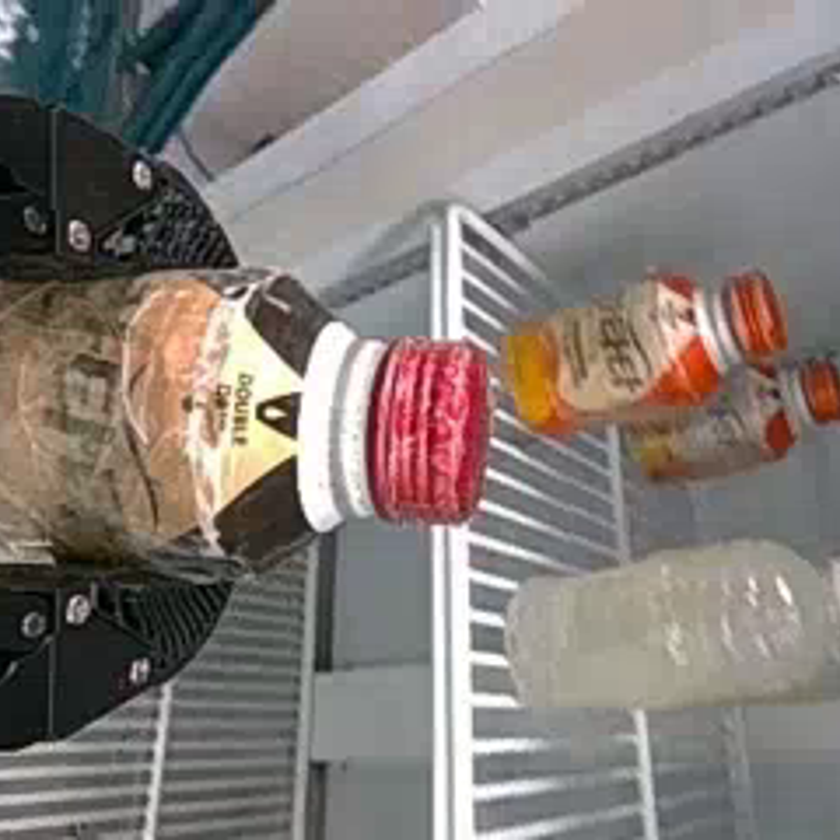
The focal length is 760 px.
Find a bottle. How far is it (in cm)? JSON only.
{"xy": [155, 414], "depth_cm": 13.9}
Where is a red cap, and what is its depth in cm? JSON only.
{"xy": [428, 421], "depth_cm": 14.6}
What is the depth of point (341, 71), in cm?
107.5
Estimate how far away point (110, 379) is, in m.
0.141
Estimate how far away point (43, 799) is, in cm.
56.1
